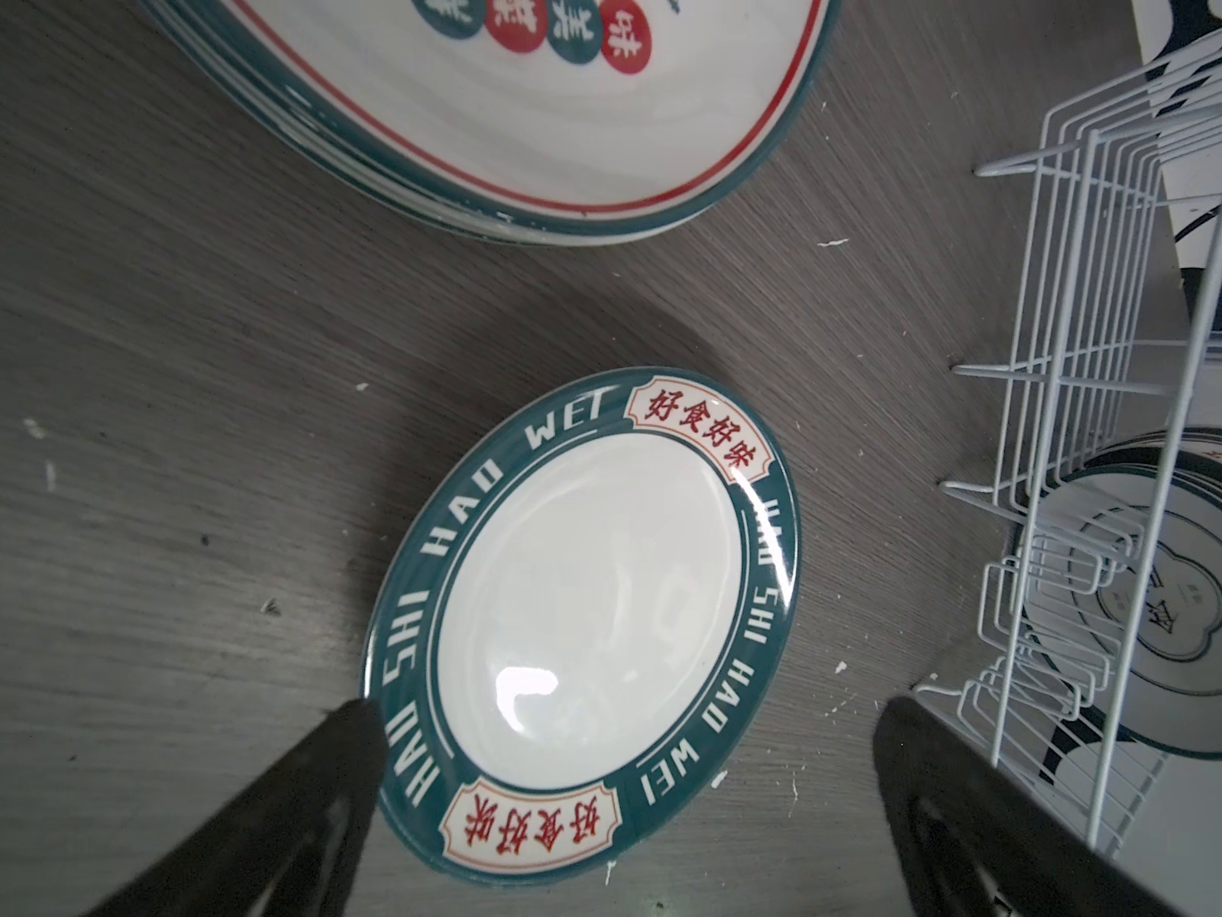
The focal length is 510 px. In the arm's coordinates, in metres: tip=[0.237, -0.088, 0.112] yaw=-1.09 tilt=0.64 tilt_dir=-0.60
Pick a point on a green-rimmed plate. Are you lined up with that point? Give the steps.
Green-rimmed plate: at (587, 605)
Where the gripper would land if lowered straight down: (482, 577)
Offset right in the picture ≈ 0.038 m
Offset up in the picture ≈ -0.020 m
Picture right, in the arm's axes = (cos(yaw), sin(yaw)) = (cos(-1.09), sin(-1.09)) = (0.462, -0.887)
Picture up, in the arm's axes = (-sin(yaw), cos(yaw)) = (0.887, 0.462)
Move = offset right × picture right + offset up × picture up = 0.038 × (0.462, -0.887) + (-0.020) × (0.887, 0.462) = (0.000, -0.043) m
Goal = tip + move = (0.237, -0.088) + (0.000, -0.043) = (0.237, -0.131) m
Length of the move = √(0.000² + (-0.043)²) = 0.043 m
Lined up (within 0.02 m)? 0.043 ≥ 0.02, so no
